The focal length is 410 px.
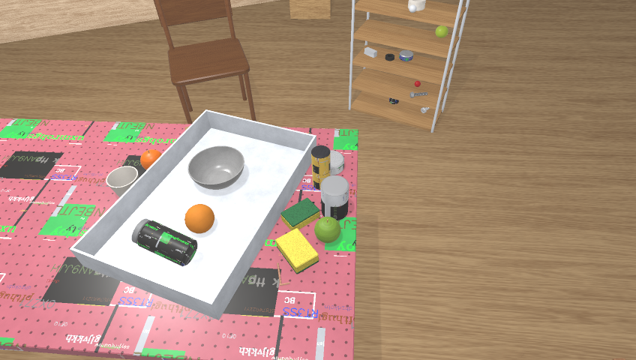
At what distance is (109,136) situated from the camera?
1395 millimetres

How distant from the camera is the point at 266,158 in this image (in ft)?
4.234

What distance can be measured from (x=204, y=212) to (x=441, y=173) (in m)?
1.623

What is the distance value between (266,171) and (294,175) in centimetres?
13.2

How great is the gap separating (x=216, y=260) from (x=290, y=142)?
0.461 metres

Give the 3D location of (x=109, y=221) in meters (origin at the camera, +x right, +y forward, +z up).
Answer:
(-0.550, 1.067, -0.110)

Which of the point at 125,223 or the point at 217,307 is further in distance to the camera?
the point at 125,223

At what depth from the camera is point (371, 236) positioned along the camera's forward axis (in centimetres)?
202.5

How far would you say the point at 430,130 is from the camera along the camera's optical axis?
258.3 cm

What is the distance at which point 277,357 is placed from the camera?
0.859 metres

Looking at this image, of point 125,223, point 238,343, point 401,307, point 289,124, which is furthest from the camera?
point 289,124

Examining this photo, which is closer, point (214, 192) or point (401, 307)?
point (214, 192)

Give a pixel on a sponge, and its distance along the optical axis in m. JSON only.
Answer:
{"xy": [297, 250], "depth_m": 1.007}

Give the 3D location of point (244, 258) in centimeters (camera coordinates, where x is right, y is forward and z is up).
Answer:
(-17.6, 96.7, -18.7)

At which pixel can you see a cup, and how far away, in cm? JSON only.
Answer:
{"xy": [122, 179], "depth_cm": 119.2}

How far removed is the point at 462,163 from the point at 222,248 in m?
1.739

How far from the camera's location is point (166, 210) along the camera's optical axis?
115.0 centimetres

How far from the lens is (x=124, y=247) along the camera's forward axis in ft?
3.493

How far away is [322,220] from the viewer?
1036 millimetres

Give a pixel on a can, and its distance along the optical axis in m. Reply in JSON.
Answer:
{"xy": [334, 197], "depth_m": 1.038}
